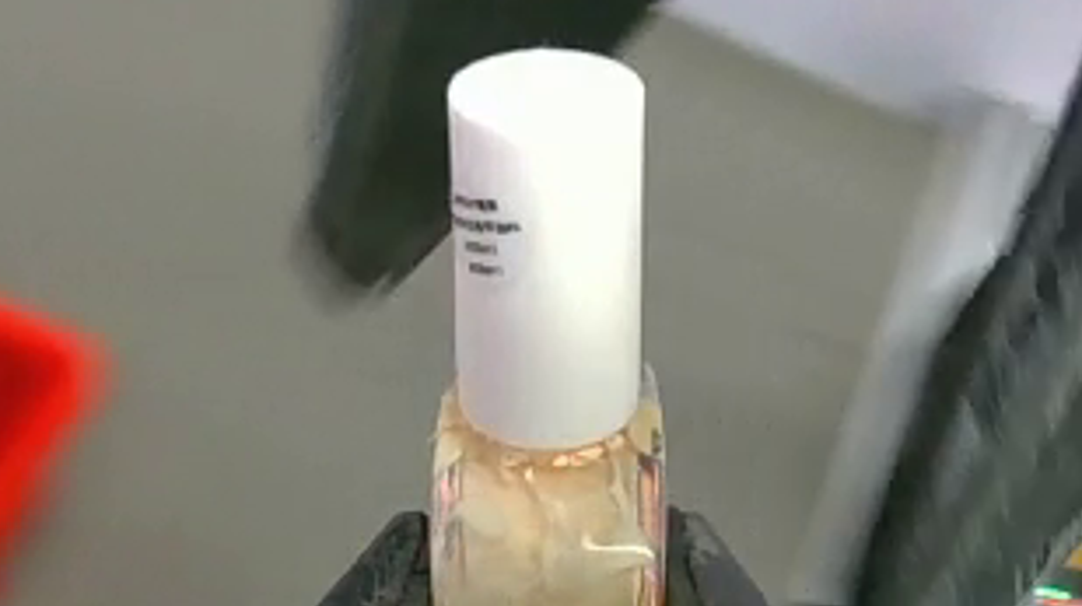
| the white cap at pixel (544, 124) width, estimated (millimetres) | 15 |
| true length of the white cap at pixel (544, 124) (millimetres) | 32 |
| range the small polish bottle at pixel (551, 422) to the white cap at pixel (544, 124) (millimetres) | 26 |
